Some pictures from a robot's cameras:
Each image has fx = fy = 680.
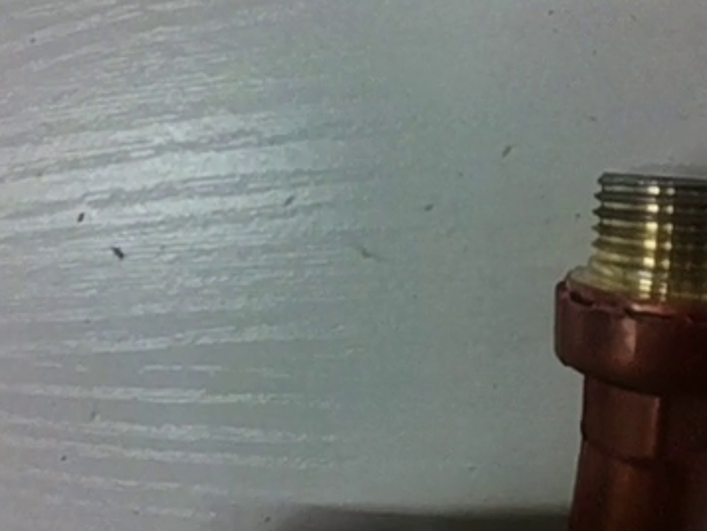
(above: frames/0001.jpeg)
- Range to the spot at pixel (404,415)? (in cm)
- About 9.5 centimetres.
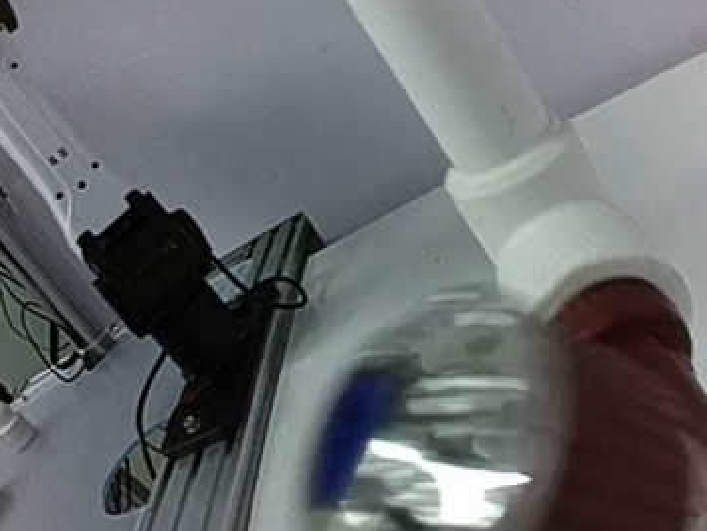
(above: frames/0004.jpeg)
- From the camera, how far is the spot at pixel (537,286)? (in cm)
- About 13.2 centimetres.
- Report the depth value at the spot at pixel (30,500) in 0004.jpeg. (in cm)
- About 58.9 centimetres.
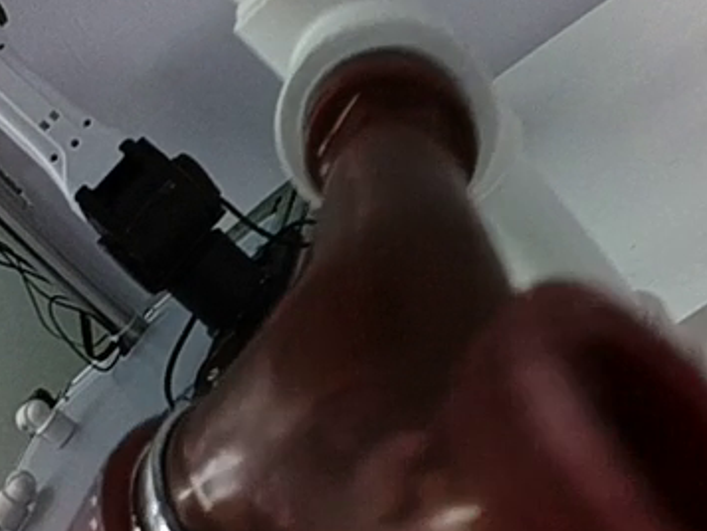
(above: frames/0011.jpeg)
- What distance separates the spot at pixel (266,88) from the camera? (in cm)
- About 63.4 centimetres.
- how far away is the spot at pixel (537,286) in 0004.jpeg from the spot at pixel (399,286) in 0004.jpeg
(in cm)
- About 40.0 centimetres.
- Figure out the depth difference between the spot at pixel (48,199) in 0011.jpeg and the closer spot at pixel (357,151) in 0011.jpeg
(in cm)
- About 61.3 centimetres.
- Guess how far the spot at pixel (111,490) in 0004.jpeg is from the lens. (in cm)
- About 51.0 centimetres.
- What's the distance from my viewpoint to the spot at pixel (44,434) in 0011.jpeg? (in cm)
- About 69.5 centimetres.
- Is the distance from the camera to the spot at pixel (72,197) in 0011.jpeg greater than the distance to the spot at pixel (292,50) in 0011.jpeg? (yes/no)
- Yes.
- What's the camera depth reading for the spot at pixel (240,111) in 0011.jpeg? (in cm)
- About 64.9 centimetres.
